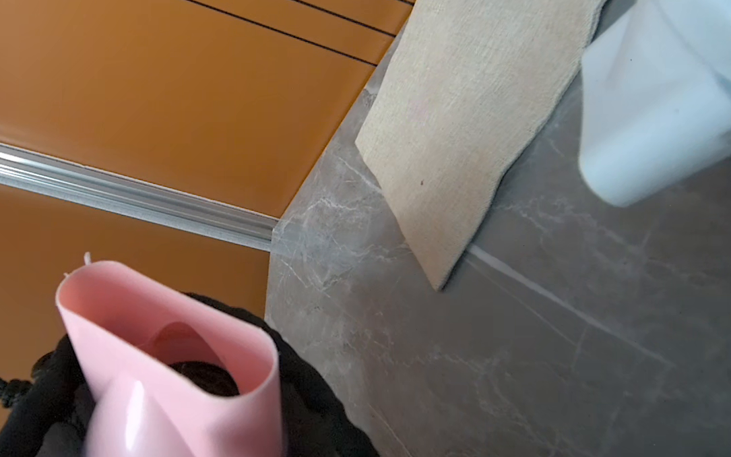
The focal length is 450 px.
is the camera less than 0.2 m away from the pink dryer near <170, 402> yes
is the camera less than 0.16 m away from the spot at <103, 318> yes
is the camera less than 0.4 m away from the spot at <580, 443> yes
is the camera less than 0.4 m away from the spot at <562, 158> yes
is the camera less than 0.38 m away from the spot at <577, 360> yes
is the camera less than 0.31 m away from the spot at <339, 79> no
